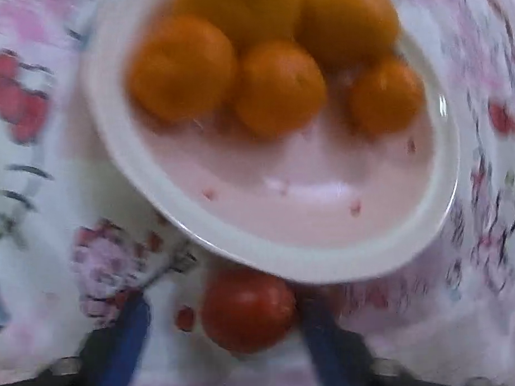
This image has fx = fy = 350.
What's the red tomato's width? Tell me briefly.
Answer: The red tomato has a width of 3.5 cm.
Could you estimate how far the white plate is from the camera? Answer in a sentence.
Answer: Relative to the camera, the white plate sits at a depth of 13.1 cm.
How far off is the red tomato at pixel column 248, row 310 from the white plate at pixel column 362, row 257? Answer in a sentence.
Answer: The actual distance between the white plate and the red tomato is close to 5.3 cm.
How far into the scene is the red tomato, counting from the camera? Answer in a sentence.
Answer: The image puts the red tomato at a depth of 11.2 cm.
